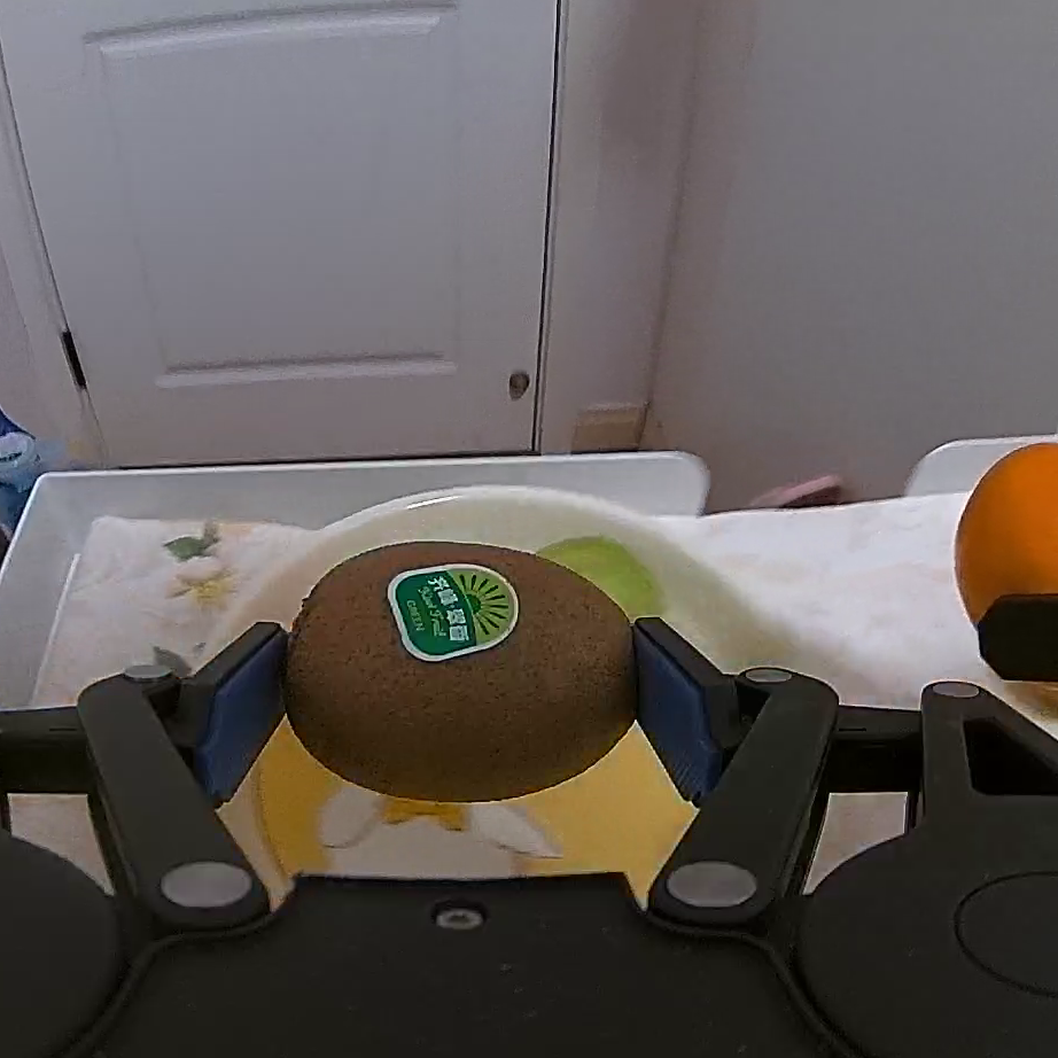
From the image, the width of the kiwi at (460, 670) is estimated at 5.6 cm.
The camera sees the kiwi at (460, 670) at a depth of 12.5 cm.
